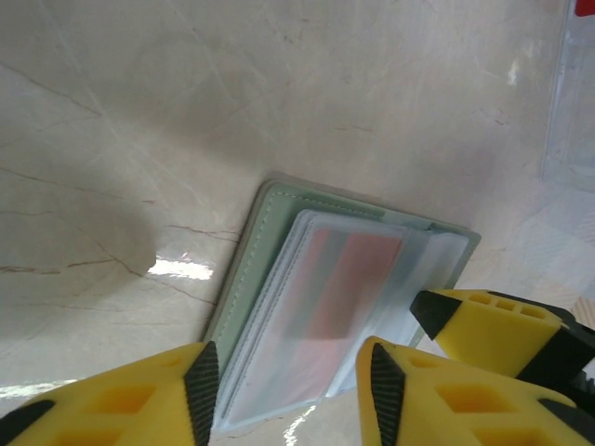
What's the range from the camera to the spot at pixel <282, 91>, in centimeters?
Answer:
9.6 centimeters
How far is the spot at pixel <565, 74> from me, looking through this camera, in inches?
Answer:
7.3 inches
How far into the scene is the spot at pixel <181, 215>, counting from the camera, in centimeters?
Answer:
9.7 centimeters
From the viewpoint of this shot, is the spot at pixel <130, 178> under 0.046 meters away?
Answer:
no
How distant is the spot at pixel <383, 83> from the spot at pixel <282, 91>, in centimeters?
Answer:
3.9 centimeters
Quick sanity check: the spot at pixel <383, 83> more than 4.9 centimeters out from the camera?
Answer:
yes
